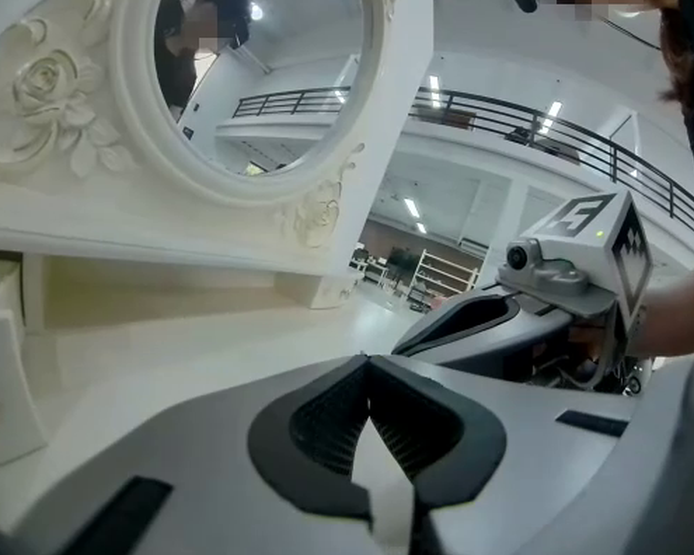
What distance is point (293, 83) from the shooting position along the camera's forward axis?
3779 millimetres

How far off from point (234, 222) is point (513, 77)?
4771 mm

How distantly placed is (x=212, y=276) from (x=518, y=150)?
3.17 meters

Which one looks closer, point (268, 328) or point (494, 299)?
point (494, 299)

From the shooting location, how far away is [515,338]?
9.0 cm

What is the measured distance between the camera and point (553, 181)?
168.2 cm

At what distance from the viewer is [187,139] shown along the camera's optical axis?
0.644ft

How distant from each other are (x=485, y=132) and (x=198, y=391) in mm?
3635

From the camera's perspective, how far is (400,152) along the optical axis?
8.973 ft

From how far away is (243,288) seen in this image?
390 millimetres

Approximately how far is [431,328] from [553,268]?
0.306ft

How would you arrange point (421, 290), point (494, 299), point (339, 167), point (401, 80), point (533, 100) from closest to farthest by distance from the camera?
1. point (494, 299)
2. point (339, 167)
3. point (401, 80)
4. point (533, 100)
5. point (421, 290)

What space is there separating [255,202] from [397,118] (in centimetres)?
69.2

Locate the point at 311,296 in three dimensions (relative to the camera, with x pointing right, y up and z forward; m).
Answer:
(-0.069, -0.038, 0.420)

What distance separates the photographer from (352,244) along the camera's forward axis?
0.81m

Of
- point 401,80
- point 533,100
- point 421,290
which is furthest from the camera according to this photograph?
point 421,290

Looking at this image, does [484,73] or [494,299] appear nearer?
[494,299]

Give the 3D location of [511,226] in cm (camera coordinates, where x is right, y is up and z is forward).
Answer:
(188.7, 55.5, 198.6)

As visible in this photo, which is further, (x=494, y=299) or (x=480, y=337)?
(x=494, y=299)

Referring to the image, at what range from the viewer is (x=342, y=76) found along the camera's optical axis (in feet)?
10.76

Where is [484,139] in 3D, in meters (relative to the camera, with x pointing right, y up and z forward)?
(1.739, 1.738, 2.028)

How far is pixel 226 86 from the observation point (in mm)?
3739

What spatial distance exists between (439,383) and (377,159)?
2.525 feet
